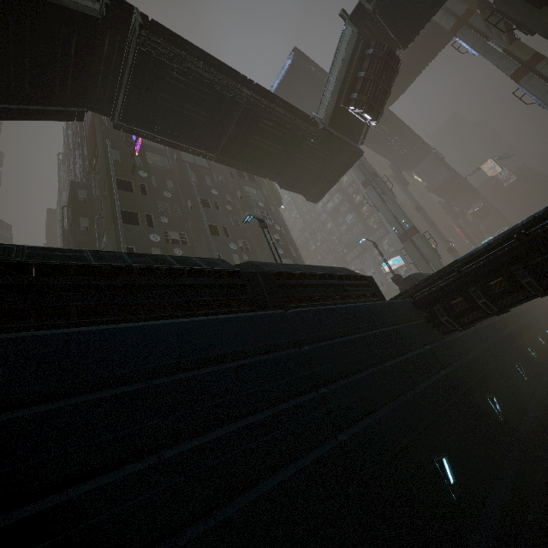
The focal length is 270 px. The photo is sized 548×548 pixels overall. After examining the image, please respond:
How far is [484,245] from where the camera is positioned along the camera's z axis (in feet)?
28.3

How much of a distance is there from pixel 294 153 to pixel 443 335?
16490mm

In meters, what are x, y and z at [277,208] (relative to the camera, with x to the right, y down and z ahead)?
(0.45, -7.62, 31.88)

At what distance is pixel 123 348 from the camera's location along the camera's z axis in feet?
13.2

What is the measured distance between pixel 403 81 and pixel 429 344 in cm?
4074

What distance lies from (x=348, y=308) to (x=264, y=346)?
3538mm

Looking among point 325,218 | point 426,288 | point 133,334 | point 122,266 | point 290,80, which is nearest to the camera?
point 133,334

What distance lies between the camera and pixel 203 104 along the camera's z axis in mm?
15773

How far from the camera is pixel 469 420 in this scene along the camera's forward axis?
893 cm

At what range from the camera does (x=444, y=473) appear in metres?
6.71

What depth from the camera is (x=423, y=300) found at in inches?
418

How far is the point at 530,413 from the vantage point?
40.0ft

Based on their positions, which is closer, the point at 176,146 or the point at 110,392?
the point at 110,392

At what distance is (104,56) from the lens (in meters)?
13.2

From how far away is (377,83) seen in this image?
62.9 feet

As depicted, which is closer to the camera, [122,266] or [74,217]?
[122,266]

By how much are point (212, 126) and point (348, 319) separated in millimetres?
15206

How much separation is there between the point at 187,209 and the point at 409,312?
19.0m

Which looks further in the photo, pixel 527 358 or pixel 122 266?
pixel 527 358

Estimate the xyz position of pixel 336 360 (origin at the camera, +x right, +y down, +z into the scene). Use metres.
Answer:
(1.50, 2.05, 6.54)

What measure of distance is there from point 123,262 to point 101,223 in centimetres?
1724

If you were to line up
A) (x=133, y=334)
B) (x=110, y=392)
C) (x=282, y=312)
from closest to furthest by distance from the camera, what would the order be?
(x=110, y=392)
(x=133, y=334)
(x=282, y=312)

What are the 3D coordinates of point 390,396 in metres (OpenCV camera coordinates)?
(2.97, 3.12, 6.96)
